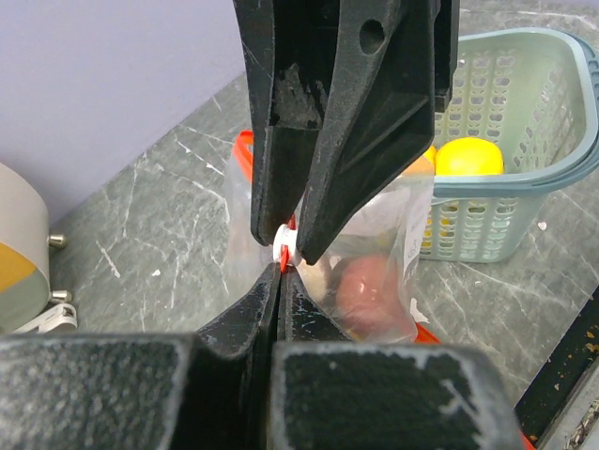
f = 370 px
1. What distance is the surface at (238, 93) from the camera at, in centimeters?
73 centimeters.
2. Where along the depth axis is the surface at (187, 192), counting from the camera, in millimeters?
Depth: 612 millimeters.
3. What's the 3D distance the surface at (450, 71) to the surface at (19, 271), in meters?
That's roughly 0.53 meters.
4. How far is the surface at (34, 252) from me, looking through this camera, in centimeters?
I'd estimate 48 centimeters.
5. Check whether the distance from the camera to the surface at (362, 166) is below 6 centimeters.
No.
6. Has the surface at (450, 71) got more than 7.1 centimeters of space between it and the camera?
Yes.
